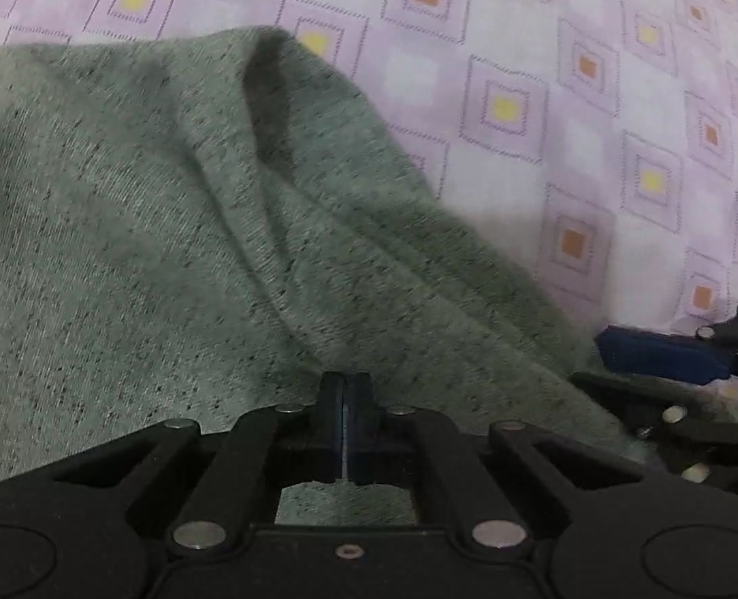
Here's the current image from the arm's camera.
- Find a purple bedsheet. Give the pixel, then the depth in m.
- (551, 28), 0.186 metres
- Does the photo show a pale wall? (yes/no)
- no
- Compared with the surface at (406, 32), is the surface at (101, 504) farther from the camera? (yes/no)
- no
